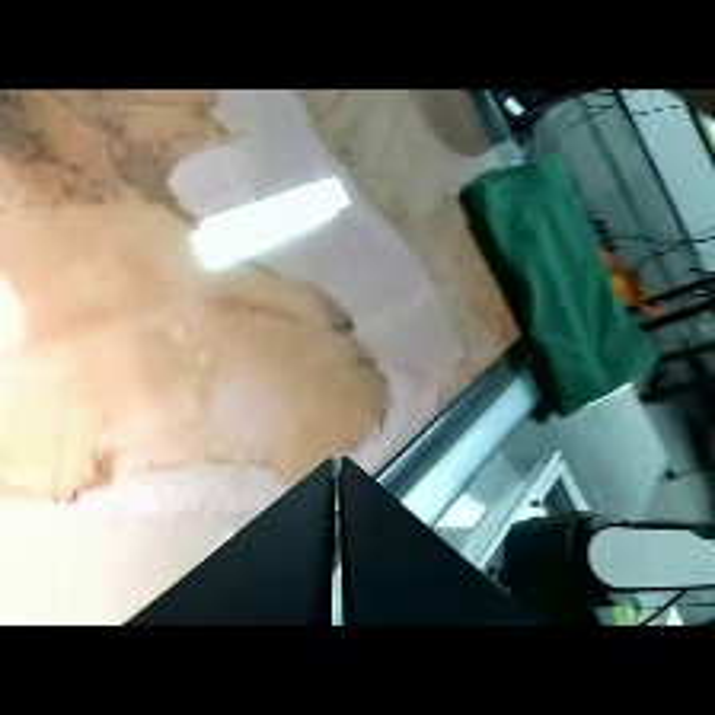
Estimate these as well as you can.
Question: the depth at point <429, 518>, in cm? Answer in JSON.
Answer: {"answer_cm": 70.8}

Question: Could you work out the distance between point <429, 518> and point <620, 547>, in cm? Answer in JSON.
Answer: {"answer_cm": 16.6}

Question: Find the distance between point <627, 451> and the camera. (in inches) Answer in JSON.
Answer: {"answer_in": 43.0}

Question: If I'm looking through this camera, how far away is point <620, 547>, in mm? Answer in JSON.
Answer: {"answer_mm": 653}

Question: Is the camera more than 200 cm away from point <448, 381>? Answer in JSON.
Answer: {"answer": false}

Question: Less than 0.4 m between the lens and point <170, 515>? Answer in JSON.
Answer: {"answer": false}

